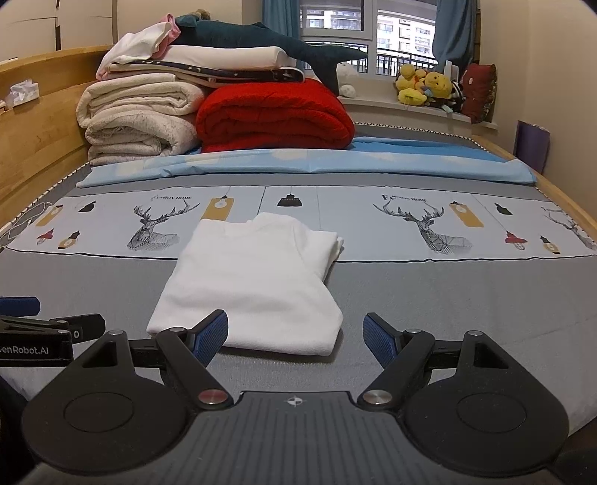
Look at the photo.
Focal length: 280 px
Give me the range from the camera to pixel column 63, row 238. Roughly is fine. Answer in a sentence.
The distance from the camera to pixel column 63, row 238 comes out to 0.55 meters.

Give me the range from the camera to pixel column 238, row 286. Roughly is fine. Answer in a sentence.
The distance from the camera to pixel column 238, row 286 comes out to 0.37 meters.

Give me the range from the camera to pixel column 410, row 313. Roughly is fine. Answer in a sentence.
The distance from the camera to pixel column 410, row 313 comes out to 0.38 meters.

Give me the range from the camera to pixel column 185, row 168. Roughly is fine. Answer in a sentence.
The distance from the camera to pixel column 185, row 168 comes out to 0.83 meters.

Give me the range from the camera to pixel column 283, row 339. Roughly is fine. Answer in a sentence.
The distance from the camera to pixel column 283, row 339 comes out to 0.32 meters.

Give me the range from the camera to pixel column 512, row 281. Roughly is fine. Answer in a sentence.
The distance from the camera to pixel column 512, row 281 comes out to 0.41 meters.

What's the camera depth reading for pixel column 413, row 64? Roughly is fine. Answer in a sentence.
Judging by eye, pixel column 413, row 64 is 1.79 meters from the camera.

